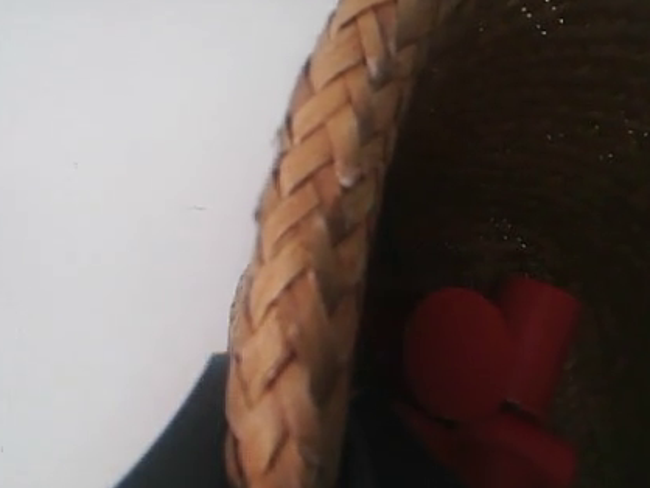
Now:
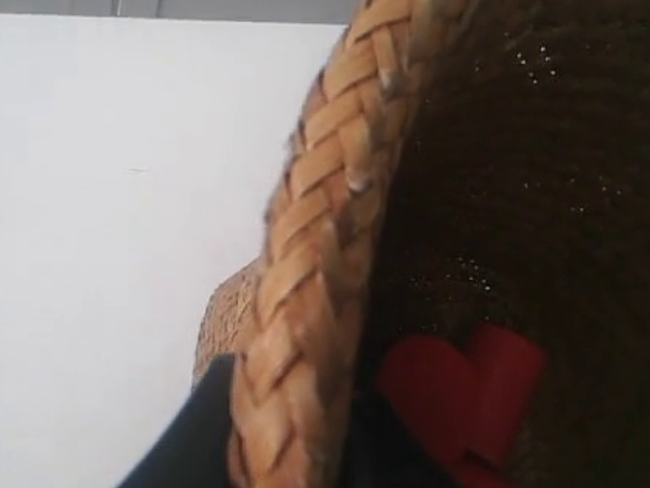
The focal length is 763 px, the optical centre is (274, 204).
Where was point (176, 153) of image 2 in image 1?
[237, 164]
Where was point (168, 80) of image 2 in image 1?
[223, 58]
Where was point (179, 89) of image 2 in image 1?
[237, 71]
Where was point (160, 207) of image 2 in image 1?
[222, 245]
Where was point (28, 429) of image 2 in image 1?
out of view
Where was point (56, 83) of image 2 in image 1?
[83, 71]
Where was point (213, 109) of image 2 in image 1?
[280, 98]
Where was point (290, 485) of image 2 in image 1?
moved
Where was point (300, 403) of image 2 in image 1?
moved
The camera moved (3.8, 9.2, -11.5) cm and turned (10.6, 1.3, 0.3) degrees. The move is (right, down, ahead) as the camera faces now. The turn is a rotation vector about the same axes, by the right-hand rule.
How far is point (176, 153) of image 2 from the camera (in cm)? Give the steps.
Same point in image 1: (237, 164)
Lens distortion: small
With the camera's turn undone = (237, 164) rotated by (-10.6, -1.3, -0.3) degrees = (219, 306)
Parallax in y = 306 - 153 = 153 px
Pixels from centre = 306 - 204 = 102 px
Depth = (focal length * move down - pixels from centre * move ahead) / parallax = (763 * 9.2 - 102 * (-11.5)) / 153 = (7019.6 - (-1173)) / 153 = 8192.6 / 153 = 53.5 cm
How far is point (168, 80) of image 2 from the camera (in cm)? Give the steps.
Same point in image 1: (223, 58)
Lens distortion: small
With the camera's turn undone = (223, 58) rotated by (-10.6, -1.3, -0.3) degrees = (206, 201)
Parallax in y = 201 - 80 = 121 px
Pixels from centre = 201 - 204 = -3 px
Depth = (focal length * move down - pixels from centre * move ahead) / parallax = (763 * 9.2 - (-3) * (-11.5)) / 121 = (7019.6 - 34.5) / 121 = 6985.1 / 121 = 57.7 cm
